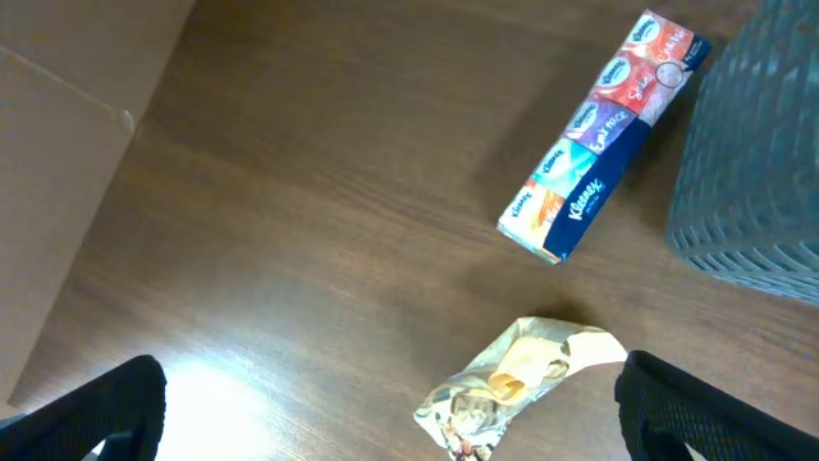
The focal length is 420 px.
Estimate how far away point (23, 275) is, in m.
0.49
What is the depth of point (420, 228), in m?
0.47
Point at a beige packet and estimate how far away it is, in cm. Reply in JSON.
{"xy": [544, 347], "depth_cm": 37.0}
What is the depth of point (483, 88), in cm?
49.2
